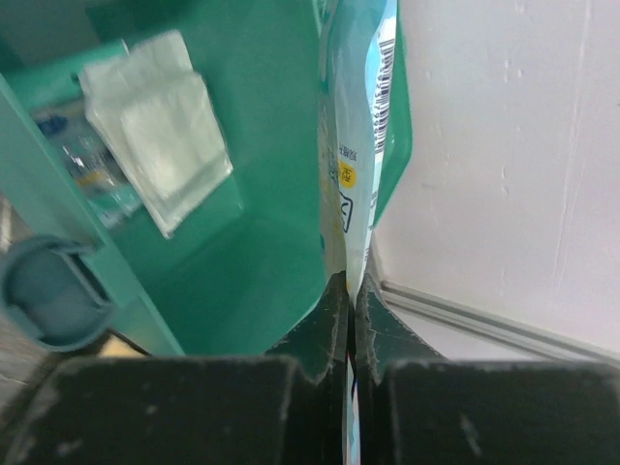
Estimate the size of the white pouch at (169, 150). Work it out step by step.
Real size ≈ 10.8 cm
Edges: (123, 55), (197, 207)
Size in pixels = √((197 − 123)² + (207 − 55)²) = 169 px
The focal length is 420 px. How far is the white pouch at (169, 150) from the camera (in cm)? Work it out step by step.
Depth = focal length × real size / size in pixels = 420 × 10.8 / 169 = 26.8 cm
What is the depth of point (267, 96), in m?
0.28
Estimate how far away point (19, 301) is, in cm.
15.3
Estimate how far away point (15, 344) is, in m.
0.25
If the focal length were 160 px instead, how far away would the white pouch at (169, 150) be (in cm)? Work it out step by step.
Depth = focal length × real size / size in pixels = 160 × 10.8 / 169 = 10.2 cm
